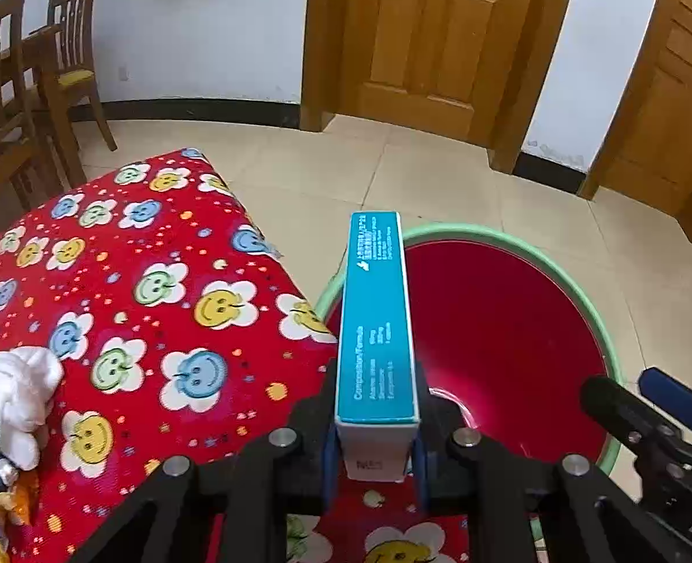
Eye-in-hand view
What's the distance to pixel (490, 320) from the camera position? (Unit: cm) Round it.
34 centimetres
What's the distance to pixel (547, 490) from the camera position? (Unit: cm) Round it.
6 centimetres
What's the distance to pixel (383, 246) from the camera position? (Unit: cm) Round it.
12 centimetres
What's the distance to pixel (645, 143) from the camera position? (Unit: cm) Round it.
120 centimetres
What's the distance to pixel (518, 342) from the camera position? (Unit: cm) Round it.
33 centimetres
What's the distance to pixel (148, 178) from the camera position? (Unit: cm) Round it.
28 centimetres
